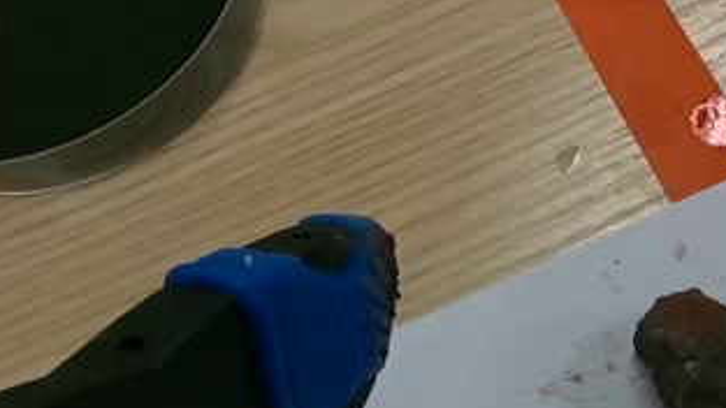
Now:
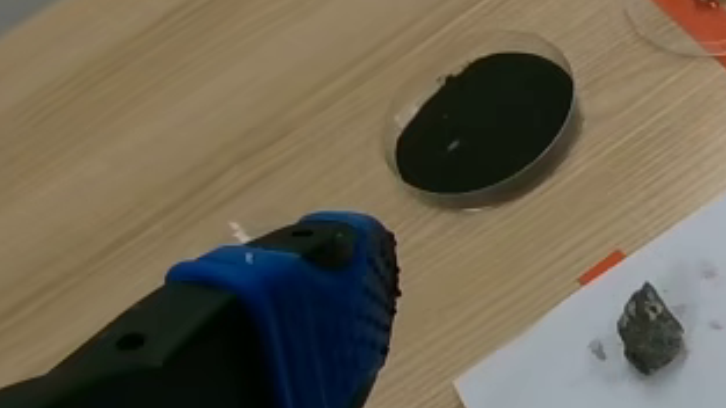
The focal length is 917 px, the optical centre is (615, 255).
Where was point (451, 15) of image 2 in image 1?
out of view
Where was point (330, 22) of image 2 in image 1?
out of view
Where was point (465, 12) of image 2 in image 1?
out of view
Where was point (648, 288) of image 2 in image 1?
out of view
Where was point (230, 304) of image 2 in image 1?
on the gripper
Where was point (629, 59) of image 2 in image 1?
out of view
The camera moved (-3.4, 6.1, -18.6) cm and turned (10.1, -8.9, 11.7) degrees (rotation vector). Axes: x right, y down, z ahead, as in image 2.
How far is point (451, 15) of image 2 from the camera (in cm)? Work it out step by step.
In image 1: out of view, so can't triangulate
Depth by eye ~ 44.5 cm
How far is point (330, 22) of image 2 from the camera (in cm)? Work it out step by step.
In image 1: out of view, so can't triangulate
Depth by eye ~ 46.6 cm
